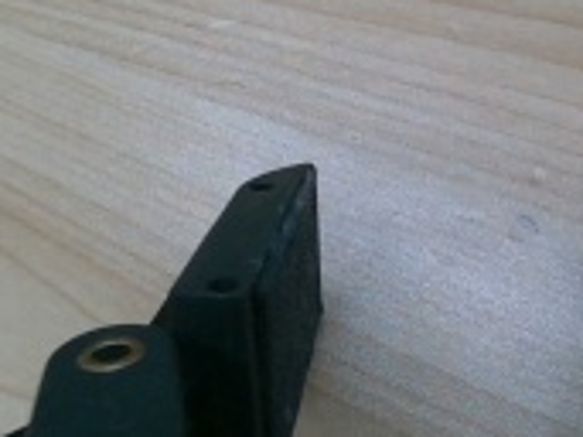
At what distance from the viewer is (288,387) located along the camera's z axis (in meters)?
0.079

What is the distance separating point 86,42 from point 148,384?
0.304ft

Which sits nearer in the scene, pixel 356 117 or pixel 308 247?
pixel 308 247

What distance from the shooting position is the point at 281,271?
0.079 m

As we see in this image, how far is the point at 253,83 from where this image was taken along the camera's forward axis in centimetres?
13.2

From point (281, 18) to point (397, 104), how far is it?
2.9 centimetres

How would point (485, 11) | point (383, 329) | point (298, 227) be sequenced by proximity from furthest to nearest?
1. point (485, 11)
2. point (383, 329)
3. point (298, 227)

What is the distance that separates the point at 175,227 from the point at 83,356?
52 mm

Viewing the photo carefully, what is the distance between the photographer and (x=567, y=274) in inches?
4.18

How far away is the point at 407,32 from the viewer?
133 millimetres

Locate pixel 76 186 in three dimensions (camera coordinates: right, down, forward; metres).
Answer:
(-0.034, -0.005, 0.127)

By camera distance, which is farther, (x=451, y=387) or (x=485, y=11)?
(x=485, y=11)

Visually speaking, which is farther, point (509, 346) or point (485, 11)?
point (485, 11)

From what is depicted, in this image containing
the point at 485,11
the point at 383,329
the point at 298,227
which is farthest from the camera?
the point at 485,11

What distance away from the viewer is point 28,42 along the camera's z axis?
14.4 cm

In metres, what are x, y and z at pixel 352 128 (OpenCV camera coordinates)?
(0.011, -0.015, 0.124)

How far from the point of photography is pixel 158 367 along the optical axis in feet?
0.220

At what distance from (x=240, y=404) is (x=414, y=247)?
4.8cm

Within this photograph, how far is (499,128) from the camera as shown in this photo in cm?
12.0

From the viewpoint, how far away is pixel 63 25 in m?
0.145

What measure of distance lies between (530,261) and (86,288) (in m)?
0.067

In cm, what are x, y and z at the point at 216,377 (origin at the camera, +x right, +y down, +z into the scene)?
(-0.7, 1.5, 7.2)
